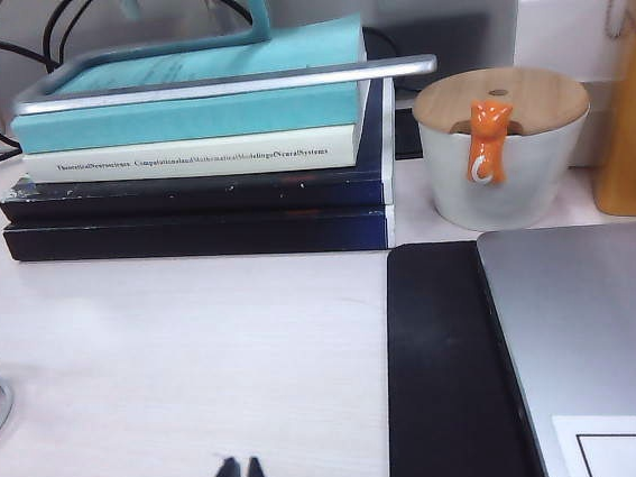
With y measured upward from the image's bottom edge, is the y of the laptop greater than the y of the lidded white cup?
No
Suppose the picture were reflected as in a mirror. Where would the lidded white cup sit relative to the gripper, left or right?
Left
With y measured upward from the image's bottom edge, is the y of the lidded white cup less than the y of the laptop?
No
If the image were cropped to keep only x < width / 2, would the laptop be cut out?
Yes
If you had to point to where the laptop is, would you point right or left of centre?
Right
